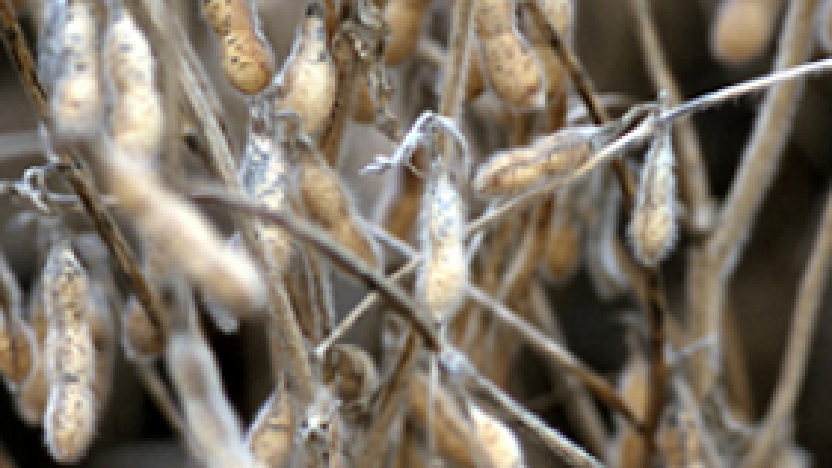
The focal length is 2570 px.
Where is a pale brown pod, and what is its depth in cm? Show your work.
Position in the image: (69, 356)
Endpoints: (66, 241), (72, 463)
Apparent span = √((72 - 66)² + (463 - 241)²) = 222 px
True span ≈ 4.6 cm
Distance from the camera = focal length × true span / apparent span = 2570 × 4.6 / 222 = 53.3 cm
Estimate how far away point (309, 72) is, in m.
0.544
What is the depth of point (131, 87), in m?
0.481
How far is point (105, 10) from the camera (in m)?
0.492
